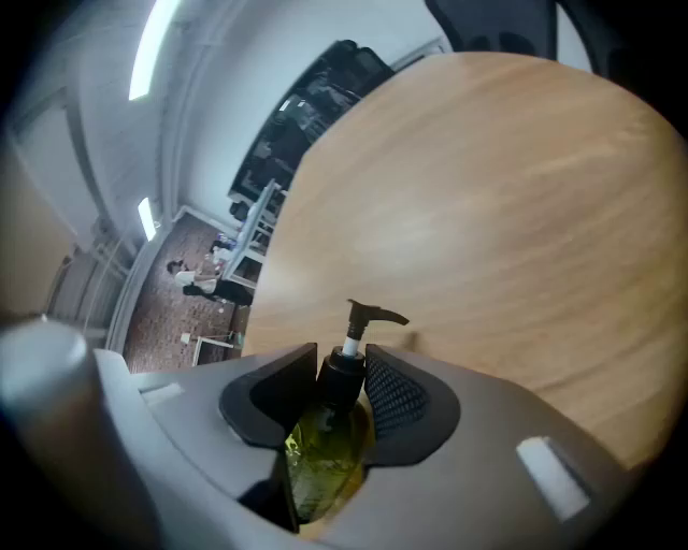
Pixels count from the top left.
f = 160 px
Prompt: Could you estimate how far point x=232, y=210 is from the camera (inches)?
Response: 98.3 inches.

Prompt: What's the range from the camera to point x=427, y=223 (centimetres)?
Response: The depth is 12.9 centimetres.

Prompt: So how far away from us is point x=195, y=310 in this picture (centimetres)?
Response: I'd say 240.6 centimetres.

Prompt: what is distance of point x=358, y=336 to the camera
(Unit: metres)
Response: That's 0.105 metres.

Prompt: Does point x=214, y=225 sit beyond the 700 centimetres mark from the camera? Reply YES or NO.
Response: NO

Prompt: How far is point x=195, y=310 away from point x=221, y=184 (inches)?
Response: approx 93.7 inches

